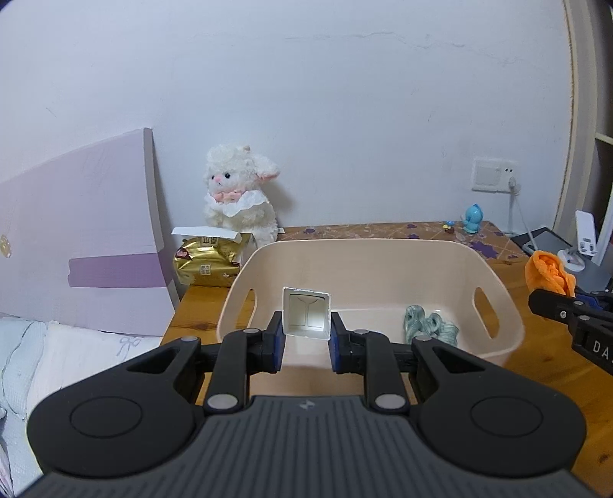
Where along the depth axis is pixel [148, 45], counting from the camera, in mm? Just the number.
452
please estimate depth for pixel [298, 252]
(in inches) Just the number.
15.2
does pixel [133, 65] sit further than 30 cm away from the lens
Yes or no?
yes
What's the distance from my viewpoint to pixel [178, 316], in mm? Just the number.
429
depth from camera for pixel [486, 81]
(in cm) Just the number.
50.8
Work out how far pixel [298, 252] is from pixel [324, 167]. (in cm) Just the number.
30.9
